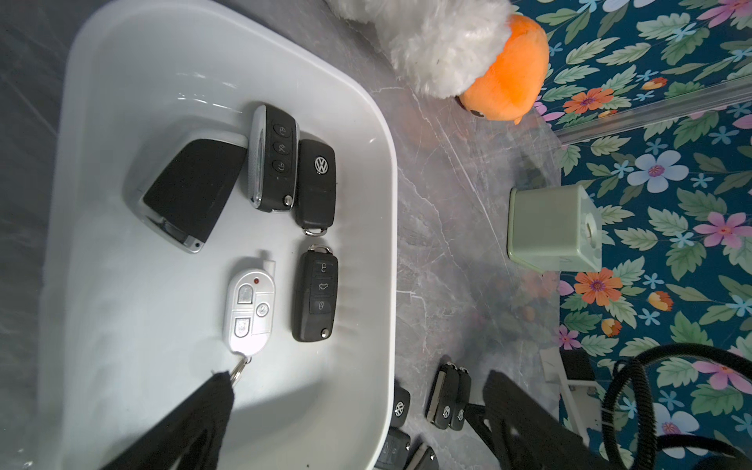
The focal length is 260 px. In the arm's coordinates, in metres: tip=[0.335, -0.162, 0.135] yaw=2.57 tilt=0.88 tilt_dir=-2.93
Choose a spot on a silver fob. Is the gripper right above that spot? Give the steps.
Silver fob: pixel (249, 310)
Where the gripper would land: (259, 330)
Gap right in the picture: about -0.007 m
Gap up in the picture: about 0.013 m
Picture right, in the arm's axes = (cos(yaw), sin(yaw)) = (cos(2.57), sin(2.57)) = (-0.841, 0.541)
Picture up, in the arm's axes = (-sin(yaw), cos(yaw)) = (-0.541, -0.841)
Move = gap right * picture right + gap up * picture up = -0.007 * (-0.841, 0.541) + 0.013 * (-0.541, -0.841) = (-0.001, -0.015) m
New position = tip + move = (0.335, -0.162) + (-0.001, -0.015) = (0.334, -0.177) m
Distance to move = sqrt((-0.001)^2 + (-0.015)^2) = 0.015 m
Lined up (within 0.02 m)? 0.015 < 0.02, so yes
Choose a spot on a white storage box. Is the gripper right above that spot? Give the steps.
White storage box: pixel (204, 61)
Where the gripper would land: (259, 330)
Gap right in the picture: about -0.046 m
Gap up in the picture: about 0.138 m
Picture right, in the arm's axes = (cos(yaw), sin(yaw)) = (cos(2.57), sin(2.57)) = (-0.841, 0.541)
Picture up, in the arm's axes = (-sin(yaw), cos(yaw)) = (-0.541, -0.841)
Move = gap right * picture right + gap up * picture up = -0.046 * (-0.841, 0.541) + 0.138 * (-0.541, -0.841) = (-0.036, -0.141) m
New position = tip + move = (0.335, -0.162) + (-0.036, -0.141) = (0.299, -0.303) m
Distance to move = sqrt((-0.036)^2 + (-0.141)^2) = 0.146 m
Lined up (within 0.02 m)? 0.146 >= 0.02, so no
